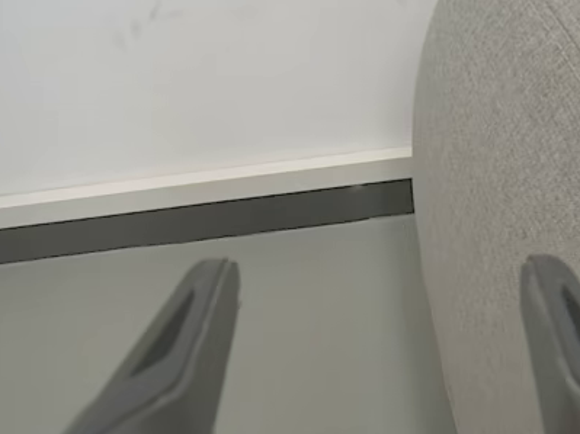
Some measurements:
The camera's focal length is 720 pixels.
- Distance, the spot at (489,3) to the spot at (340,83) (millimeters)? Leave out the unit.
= 264
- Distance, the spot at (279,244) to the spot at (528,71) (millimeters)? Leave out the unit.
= 405
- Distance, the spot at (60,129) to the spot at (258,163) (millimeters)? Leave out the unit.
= 146
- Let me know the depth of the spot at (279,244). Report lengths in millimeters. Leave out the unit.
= 610
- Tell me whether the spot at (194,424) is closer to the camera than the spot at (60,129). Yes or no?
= Yes
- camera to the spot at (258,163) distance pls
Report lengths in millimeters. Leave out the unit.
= 571
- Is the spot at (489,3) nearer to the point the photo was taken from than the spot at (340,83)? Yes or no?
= Yes
